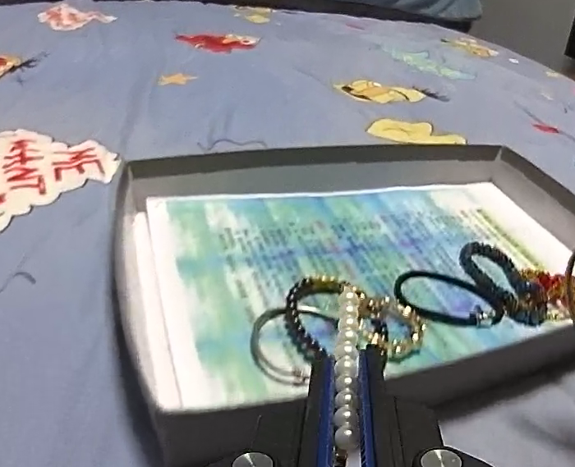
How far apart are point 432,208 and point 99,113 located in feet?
1.009

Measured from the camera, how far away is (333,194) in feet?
1.151

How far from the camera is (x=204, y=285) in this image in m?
0.258

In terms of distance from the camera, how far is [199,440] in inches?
6.30

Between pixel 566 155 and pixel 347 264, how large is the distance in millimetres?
367

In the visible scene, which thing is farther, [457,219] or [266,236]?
[457,219]

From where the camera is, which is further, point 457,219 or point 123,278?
point 457,219

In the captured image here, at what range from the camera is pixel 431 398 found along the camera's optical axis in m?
0.193

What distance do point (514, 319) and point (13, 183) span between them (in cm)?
33.0

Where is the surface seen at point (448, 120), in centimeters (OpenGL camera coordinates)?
(17.9, 12.9, -54.1)

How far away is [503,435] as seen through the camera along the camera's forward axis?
190 mm

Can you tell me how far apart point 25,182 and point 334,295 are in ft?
0.733

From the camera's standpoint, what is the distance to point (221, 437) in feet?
0.531

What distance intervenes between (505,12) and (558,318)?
2.255m

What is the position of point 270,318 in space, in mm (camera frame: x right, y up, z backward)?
(-8, -40, -241)

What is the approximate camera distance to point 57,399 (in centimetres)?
18.5

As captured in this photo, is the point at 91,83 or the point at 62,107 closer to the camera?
the point at 62,107

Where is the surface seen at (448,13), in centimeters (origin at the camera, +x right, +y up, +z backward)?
(41.1, 58.8, -120.3)

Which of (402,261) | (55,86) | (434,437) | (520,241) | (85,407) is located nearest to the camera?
(434,437)

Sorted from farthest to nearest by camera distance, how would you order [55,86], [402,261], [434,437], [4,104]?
[55,86]
[4,104]
[402,261]
[434,437]

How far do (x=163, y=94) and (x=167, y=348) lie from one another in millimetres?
353

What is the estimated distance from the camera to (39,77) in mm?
509

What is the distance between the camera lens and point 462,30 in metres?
1.248
